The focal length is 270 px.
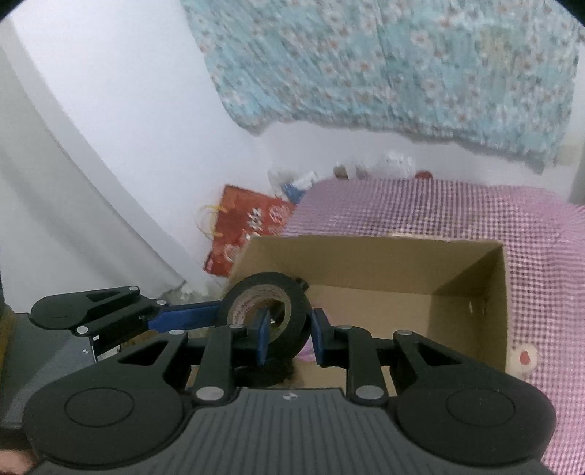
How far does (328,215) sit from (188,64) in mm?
777

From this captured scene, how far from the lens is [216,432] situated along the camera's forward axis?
1.71 inches

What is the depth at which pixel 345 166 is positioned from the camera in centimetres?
104.8

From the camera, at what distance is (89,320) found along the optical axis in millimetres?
122

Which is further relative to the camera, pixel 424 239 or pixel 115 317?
pixel 424 239

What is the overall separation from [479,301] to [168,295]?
1296mm

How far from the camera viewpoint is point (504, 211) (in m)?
0.327

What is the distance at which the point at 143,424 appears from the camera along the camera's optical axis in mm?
41

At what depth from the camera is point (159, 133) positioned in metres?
0.723

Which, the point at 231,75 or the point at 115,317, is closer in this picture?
the point at 115,317

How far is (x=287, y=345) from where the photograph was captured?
133 millimetres

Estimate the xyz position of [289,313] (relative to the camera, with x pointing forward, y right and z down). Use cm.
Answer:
(14.5, -0.1, 3.4)

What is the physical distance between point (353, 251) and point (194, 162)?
0.744 metres

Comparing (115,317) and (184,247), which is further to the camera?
(184,247)

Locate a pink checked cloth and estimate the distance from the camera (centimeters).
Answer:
(475,219), 34.8 centimeters

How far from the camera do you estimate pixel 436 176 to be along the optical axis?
0.877 meters

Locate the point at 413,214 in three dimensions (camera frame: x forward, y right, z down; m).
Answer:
(0.404, 0.197, -0.056)

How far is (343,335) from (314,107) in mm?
934
